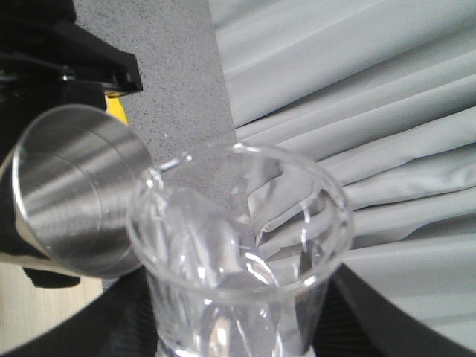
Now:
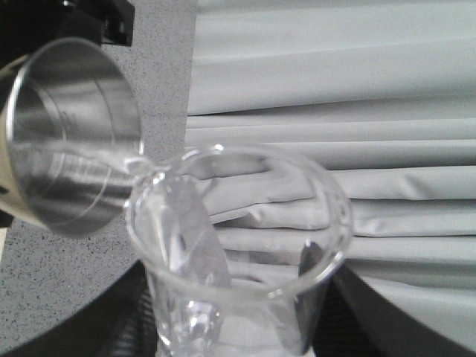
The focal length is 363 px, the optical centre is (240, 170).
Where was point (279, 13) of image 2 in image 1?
out of view
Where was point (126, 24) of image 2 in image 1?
[132, 72]
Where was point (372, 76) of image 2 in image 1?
[408, 23]
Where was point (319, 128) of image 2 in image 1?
[367, 96]
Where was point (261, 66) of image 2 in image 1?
[289, 56]
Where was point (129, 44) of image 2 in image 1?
[141, 89]
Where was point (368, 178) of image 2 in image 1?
[437, 130]
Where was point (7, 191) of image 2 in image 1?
moved
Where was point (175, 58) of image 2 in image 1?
[207, 79]
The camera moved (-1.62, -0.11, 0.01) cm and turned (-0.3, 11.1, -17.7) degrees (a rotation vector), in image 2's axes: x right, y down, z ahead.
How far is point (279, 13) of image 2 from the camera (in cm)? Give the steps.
Match in image 1: out of view, so can't triangulate
Depth: about 64.4 cm
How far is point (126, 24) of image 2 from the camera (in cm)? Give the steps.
Match in image 1: (132, 72)
Lens distortion: small
Corrected for the turn = (132, 72) rotated by (0.3, -11.1, 17.7) degrees = (90, 21)
Shift in x = 90 - 126 = -36 px
Pixels from centre = 90 - 240 = -150 px
Depth = (focal length * move right - pixels from centre * move ahead) / shift = (363 * (-1.62) - (-150) * 0.01) / (-36) = (-588.06 - (-1.5)) / (-36) = -586.56 / (-36) = 16.3 cm
